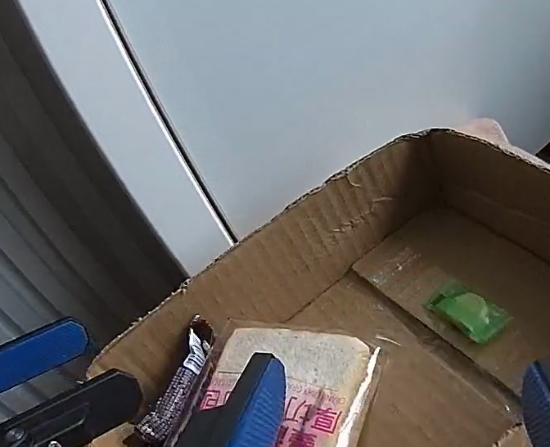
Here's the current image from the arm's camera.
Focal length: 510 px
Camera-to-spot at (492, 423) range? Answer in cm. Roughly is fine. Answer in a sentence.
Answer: From the viewpoint of this photo, the spot at (492, 423) is 20 cm away.
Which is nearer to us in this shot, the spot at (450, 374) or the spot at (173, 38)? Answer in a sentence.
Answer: Comparing how far the spot at (450, 374) and the spot at (173, 38) are from the camera, the nearer is the spot at (450, 374).
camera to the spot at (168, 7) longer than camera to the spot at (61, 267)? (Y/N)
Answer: N
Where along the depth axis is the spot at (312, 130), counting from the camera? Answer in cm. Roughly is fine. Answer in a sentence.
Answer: The distance from the camera to the spot at (312, 130) is 35 cm.
